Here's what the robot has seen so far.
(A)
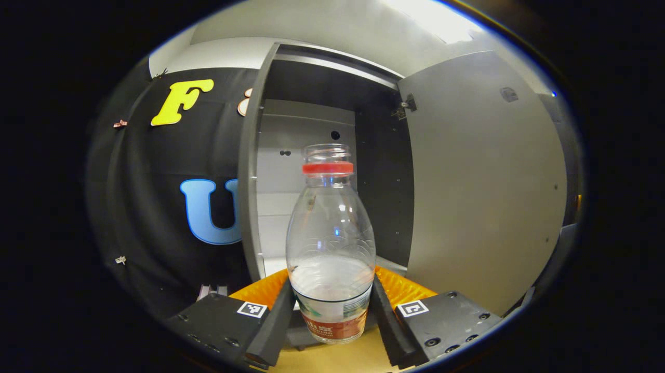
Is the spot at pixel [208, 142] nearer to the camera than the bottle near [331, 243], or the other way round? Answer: That's the bottle near [331, 243].
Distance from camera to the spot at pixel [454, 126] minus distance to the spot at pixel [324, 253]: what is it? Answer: About 0.16 meters further away.
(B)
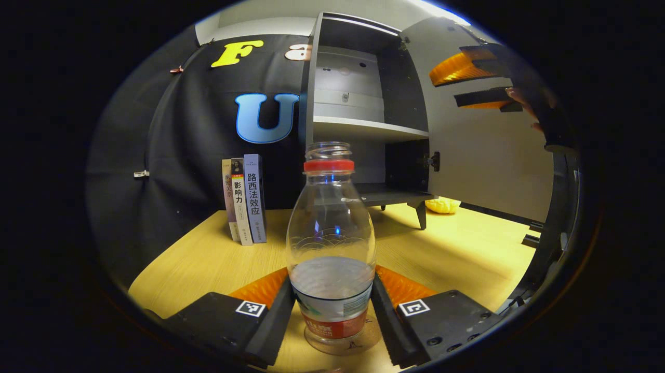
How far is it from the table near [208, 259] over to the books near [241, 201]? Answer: I'd say 0.19 meters.
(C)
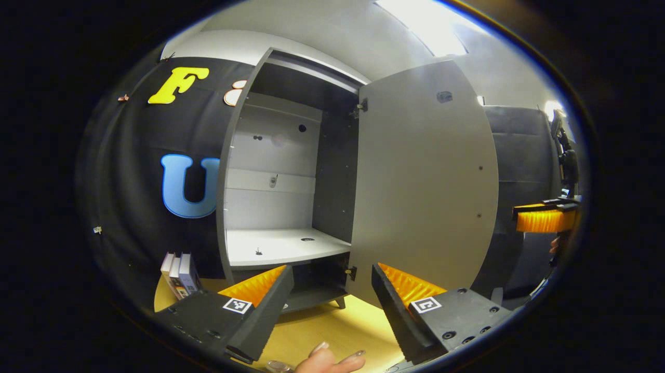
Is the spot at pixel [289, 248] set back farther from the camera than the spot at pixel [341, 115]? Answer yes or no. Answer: No.
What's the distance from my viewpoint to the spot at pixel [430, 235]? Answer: It's 0.30 meters away.
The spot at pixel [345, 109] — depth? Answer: Its depth is about 0.57 meters.
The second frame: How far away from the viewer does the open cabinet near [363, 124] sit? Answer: Close to 0.35 meters.
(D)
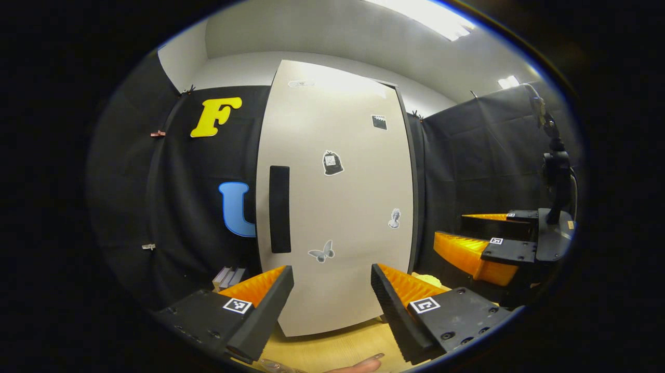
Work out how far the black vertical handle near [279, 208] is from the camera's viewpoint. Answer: The camera is 0.31 meters from the black vertical handle near [279, 208].
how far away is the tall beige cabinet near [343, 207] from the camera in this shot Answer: Estimated at 0.34 meters.
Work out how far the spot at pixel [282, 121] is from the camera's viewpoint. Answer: Maybe 0.33 meters.
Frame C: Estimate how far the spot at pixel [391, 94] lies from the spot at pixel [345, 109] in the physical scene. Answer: My estimate is 0.23 meters.
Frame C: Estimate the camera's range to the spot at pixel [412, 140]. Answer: That's 0.34 meters.
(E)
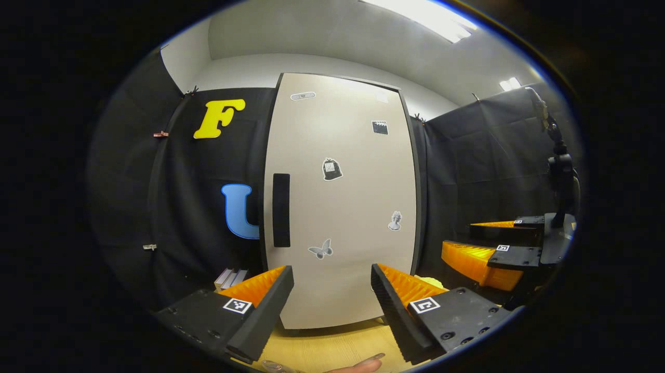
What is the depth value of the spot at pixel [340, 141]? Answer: 0.36 meters or so.
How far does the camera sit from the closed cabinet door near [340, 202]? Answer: Roughly 0.34 meters from the viewpoint.
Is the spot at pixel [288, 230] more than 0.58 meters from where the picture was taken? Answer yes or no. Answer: No.
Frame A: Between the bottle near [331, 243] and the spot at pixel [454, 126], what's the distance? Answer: ~0.35 meters
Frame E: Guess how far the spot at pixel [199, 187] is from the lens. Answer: Estimated at 0.64 meters.
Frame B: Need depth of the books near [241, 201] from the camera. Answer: The books near [241, 201] sits about 0.36 meters away.
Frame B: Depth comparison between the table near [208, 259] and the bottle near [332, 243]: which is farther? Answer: The table, by depth.
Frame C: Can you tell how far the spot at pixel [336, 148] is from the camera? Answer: Roughly 0.60 meters from the viewpoint.
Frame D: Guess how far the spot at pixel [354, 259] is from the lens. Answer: 0.34 meters, roughly.
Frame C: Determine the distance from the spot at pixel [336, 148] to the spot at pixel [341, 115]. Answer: Close to 0.15 meters.
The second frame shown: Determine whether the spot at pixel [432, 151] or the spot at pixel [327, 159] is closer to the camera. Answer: The nearer one is the spot at pixel [327, 159].
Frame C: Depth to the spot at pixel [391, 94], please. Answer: Approximately 0.39 meters.
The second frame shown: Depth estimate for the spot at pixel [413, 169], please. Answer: That's 0.51 meters.
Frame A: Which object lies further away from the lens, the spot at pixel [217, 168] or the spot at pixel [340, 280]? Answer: I think the spot at pixel [217, 168].
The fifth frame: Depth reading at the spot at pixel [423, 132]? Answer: Looks like 1.25 meters.
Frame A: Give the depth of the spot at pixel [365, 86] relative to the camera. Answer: Estimated at 0.37 meters.
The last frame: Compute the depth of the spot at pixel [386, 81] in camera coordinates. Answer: It's about 1.33 meters away.
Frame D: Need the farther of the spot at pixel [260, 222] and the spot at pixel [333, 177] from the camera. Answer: The spot at pixel [333, 177] is farther.
